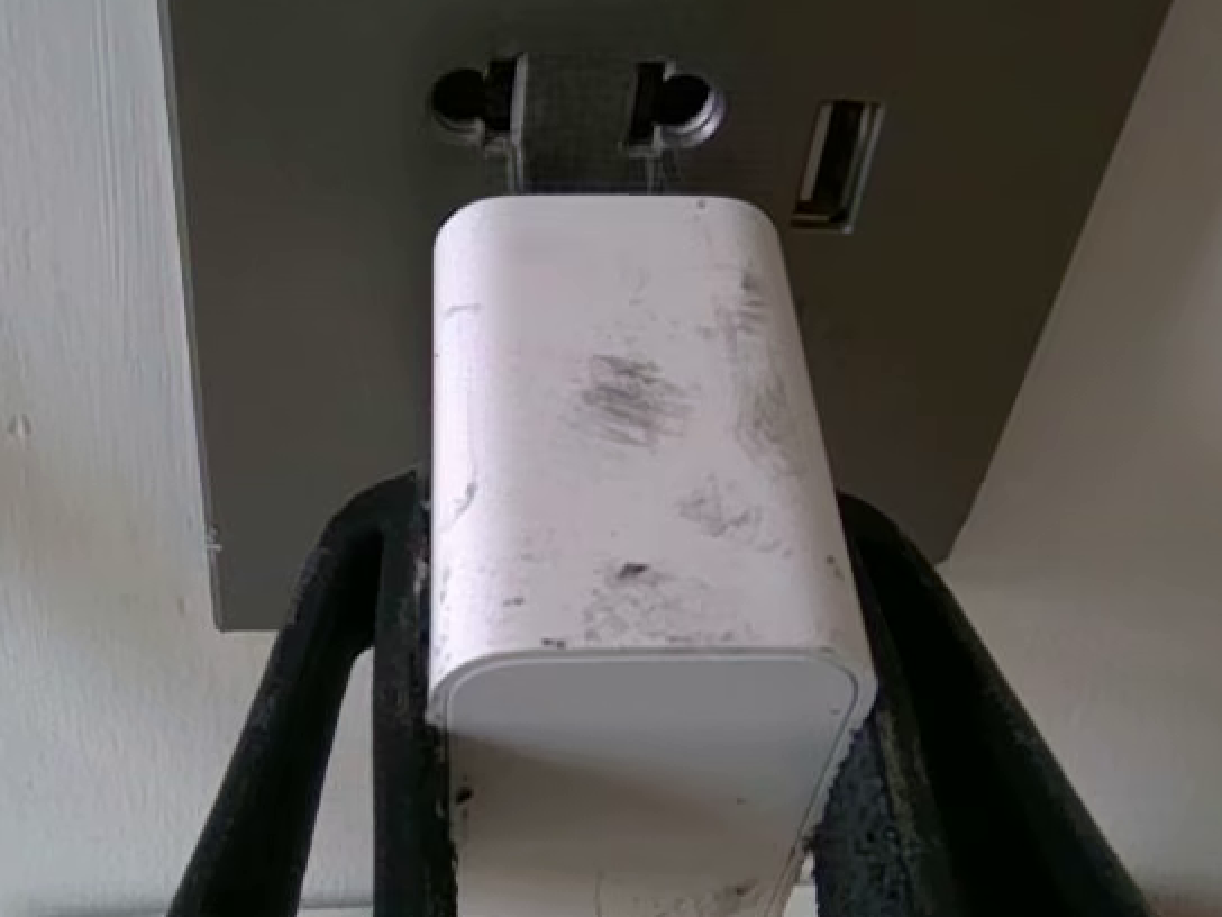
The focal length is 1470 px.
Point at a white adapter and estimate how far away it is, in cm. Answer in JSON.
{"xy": [650, 666], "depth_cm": 9.6}
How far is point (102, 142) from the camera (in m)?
0.14
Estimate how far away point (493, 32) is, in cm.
12.4
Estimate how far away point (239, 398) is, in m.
0.15
